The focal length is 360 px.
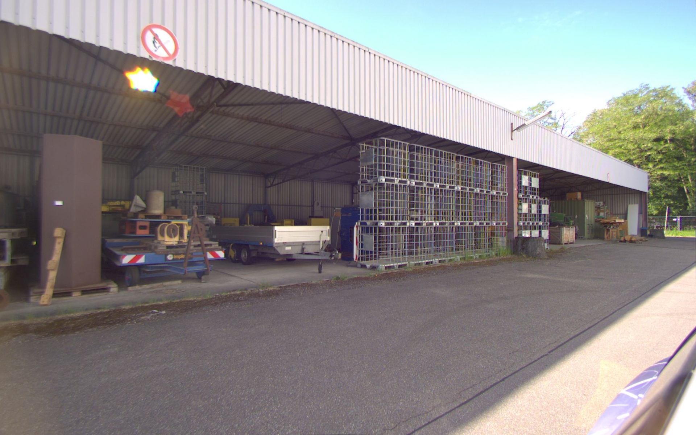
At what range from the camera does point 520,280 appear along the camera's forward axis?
8.54 m

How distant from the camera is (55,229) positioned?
5911mm

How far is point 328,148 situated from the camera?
18.5m

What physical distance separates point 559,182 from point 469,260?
96.6ft

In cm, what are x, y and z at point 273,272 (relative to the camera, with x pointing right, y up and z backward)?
(-174, -142, -903)

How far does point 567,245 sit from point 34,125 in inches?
908

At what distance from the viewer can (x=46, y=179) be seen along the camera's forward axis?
19.7ft

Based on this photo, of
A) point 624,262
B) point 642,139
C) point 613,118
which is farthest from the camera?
point 613,118

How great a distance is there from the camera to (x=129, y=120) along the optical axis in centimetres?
1313

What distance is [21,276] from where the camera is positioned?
828 centimetres

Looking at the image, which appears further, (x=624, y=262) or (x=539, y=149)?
(x=539, y=149)

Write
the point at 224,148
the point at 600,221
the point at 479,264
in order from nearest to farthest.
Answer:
1. the point at 479,264
2. the point at 224,148
3. the point at 600,221

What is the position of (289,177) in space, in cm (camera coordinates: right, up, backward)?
(-363, 234, -2439)

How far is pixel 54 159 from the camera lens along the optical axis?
606 centimetres

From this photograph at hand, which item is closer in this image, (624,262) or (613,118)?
(624,262)

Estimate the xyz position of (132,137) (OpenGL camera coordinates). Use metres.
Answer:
(-8.75, 3.04, -14.93)

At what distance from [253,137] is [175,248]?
916cm

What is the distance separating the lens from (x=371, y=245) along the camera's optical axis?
9.82m

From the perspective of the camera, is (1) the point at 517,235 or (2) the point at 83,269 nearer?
(2) the point at 83,269

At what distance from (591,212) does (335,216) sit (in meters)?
22.6

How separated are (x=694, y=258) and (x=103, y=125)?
74.1 feet

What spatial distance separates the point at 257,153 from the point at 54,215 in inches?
507

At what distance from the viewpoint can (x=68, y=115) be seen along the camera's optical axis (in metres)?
12.1
